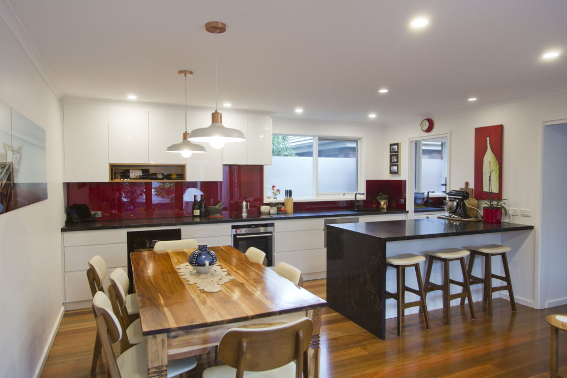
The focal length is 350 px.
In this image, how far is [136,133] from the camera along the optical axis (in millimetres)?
4355

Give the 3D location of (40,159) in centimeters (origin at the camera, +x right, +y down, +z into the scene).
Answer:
(-192, -23, 275)

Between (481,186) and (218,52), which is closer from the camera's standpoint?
(218,52)

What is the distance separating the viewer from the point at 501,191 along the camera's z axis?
4297 mm

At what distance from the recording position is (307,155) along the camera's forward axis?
5859 mm

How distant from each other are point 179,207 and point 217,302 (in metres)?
3.22

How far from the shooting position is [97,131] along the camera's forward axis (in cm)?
418

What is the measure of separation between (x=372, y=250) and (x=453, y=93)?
2083 mm

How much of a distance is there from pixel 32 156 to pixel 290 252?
10.7ft

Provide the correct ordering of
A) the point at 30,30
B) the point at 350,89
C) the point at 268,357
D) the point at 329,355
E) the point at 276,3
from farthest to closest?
the point at 350,89, the point at 329,355, the point at 30,30, the point at 276,3, the point at 268,357

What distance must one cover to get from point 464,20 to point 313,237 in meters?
3.48

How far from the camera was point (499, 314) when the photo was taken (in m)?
3.80

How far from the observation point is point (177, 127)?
4.54 m

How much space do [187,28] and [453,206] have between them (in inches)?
148

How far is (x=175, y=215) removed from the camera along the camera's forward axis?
4.85m

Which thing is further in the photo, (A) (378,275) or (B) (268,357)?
(A) (378,275)

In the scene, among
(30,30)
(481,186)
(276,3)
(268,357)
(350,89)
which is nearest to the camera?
(268,357)

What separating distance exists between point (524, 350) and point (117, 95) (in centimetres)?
474

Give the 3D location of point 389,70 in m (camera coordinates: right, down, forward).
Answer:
(0.93, -1.04, 3.04)

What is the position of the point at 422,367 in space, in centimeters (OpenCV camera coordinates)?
(109, 139, 271)

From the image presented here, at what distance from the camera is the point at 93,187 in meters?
4.49

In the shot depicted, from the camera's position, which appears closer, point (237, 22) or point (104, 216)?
point (237, 22)

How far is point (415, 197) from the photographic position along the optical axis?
626 centimetres
